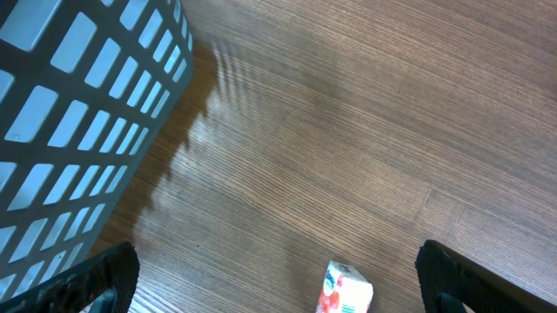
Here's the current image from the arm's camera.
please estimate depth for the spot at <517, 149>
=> The spot at <517, 149> sits about 286 mm away.
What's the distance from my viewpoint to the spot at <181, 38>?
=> Around 223 mm.
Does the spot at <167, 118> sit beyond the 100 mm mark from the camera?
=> yes
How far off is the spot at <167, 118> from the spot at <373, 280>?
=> Looks like 263 mm.
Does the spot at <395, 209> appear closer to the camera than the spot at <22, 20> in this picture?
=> no
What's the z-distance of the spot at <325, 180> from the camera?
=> It's 284 mm away.
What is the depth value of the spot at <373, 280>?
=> Somewhere near 274 mm.
